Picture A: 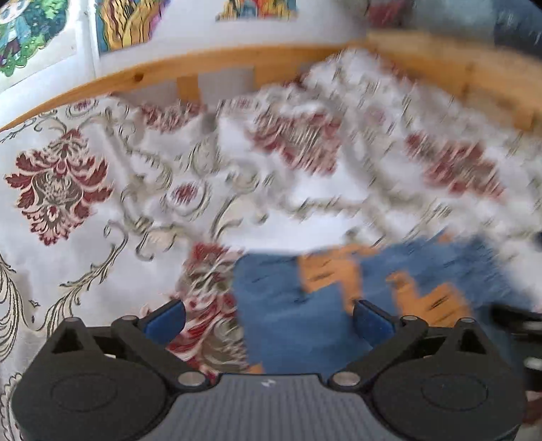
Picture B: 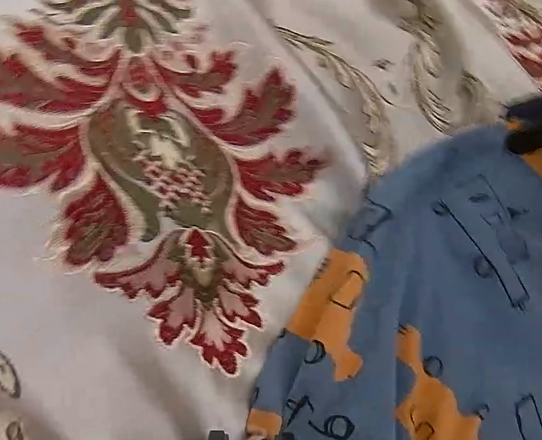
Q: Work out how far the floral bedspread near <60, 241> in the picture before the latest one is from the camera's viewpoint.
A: The floral bedspread near <60, 241> in the picture before the latest one is at a depth of 224 mm.
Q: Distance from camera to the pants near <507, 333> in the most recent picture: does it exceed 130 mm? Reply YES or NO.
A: YES.
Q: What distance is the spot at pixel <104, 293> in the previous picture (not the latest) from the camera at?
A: The camera sees the spot at pixel <104, 293> in the previous picture (not the latest) at a depth of 199 mm.
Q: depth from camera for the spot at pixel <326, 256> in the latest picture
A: From the lens, the spot at pixel <326, 256> in the latest picture is about 212 mm away.
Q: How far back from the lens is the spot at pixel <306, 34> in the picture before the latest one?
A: The range from the camera to the spot at pixel <306, 34> in the picture before the latest one is 625 mm.
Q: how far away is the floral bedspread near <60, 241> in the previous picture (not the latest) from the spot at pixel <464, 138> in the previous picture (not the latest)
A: As the crow flies, the spot at pixel <464, 138> in the previous picture (not the latest) to the floral bedspread near <60, 241> in the previous picture (not the latest) is 626 mm.
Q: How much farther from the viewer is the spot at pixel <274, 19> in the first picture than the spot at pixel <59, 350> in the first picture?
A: Subtracting the depth of the spot at pixel <59, 350> in the first picture from that of the spot at pixel <274, 19> in the first picture gives 510 mm.
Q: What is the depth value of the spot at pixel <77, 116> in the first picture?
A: Measured from the camera, the spot at pixel <77, 116> in the first picture is 324 mm away.
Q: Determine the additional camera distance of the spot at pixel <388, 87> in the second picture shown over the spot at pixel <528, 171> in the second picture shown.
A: The front-to-back separation from the spot at pixel <528, 171> in the second picture shown back to the spot at pixel <388, 87> in the second picture shown is 42 mm.
